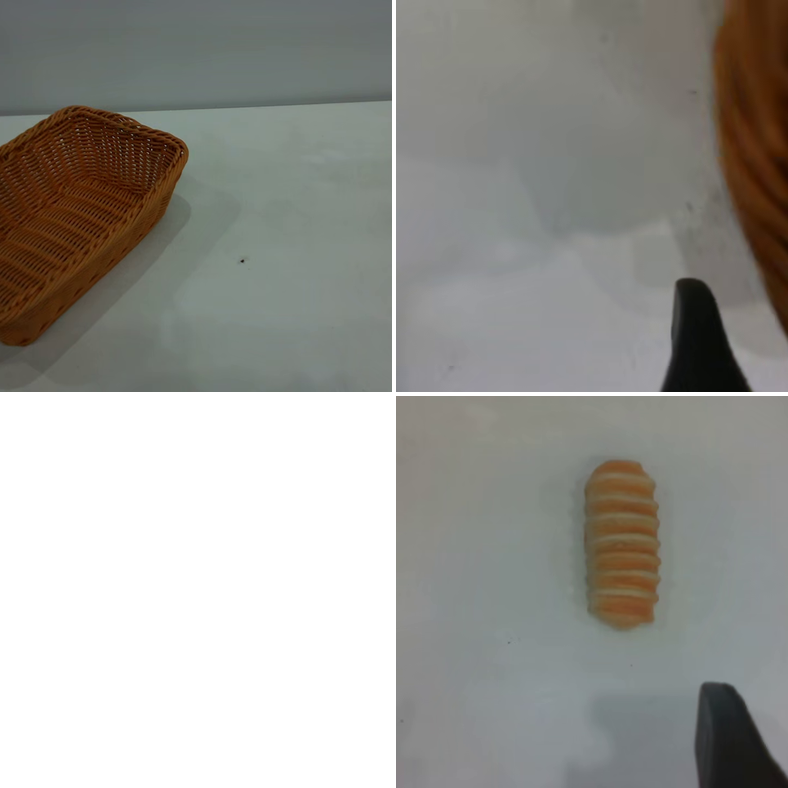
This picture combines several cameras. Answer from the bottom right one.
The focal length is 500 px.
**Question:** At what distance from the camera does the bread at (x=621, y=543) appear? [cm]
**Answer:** 40.7 centimetres

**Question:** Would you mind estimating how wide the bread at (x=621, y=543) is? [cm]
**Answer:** 6.3 centimetres

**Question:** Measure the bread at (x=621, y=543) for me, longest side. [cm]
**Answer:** 14.8 centimetres

